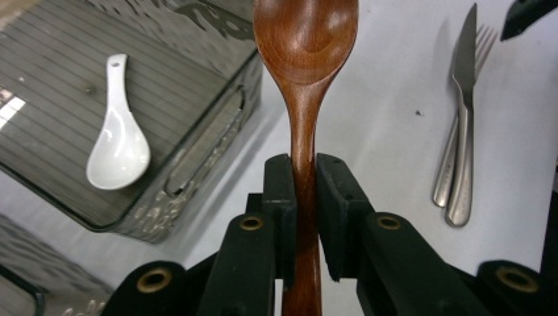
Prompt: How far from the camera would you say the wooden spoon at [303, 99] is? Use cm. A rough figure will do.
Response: 9 centimeters.

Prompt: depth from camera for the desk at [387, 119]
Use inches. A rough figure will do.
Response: 10 inches.

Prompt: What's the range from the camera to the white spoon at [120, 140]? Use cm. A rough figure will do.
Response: 21 centimeters.

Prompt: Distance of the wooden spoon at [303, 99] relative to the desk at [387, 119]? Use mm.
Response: 195 millimeters.

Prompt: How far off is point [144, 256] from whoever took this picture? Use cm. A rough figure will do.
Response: 20 centimeters.

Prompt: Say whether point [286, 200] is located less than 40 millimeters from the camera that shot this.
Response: No.

